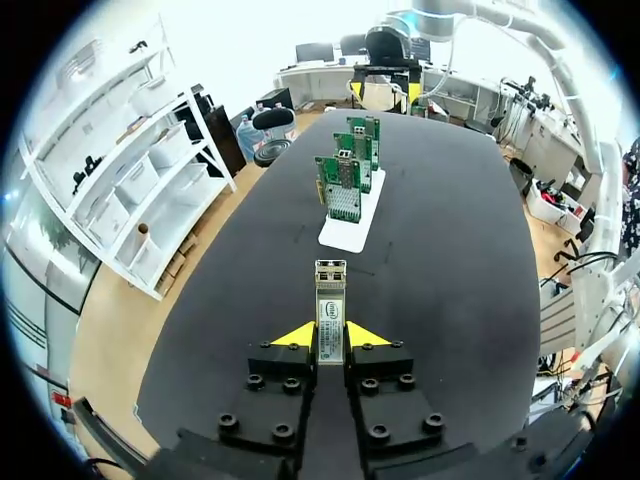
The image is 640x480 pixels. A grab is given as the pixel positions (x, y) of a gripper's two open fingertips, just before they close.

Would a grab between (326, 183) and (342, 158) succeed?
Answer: Yes

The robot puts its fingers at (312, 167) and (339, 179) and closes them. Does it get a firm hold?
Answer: No

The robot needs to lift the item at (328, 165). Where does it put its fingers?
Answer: [[310, 172], [365, 175]]

